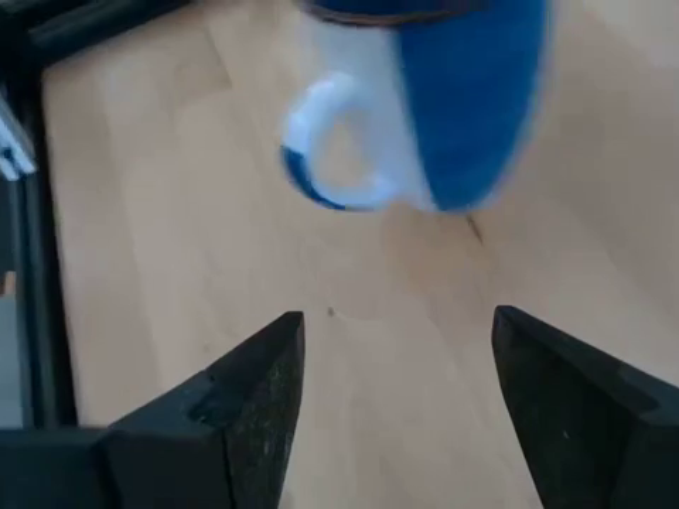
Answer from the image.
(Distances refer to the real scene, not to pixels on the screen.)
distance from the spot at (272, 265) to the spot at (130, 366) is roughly 3.7 inches
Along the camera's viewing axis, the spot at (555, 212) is 9.2 inches out.
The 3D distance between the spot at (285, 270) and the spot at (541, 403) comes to 7.3 inches.
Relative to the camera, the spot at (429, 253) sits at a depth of 9.4 inches.
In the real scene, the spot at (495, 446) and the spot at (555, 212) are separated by 4.7 inches, point to point.
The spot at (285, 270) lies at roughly 10.0 inches from the camera.
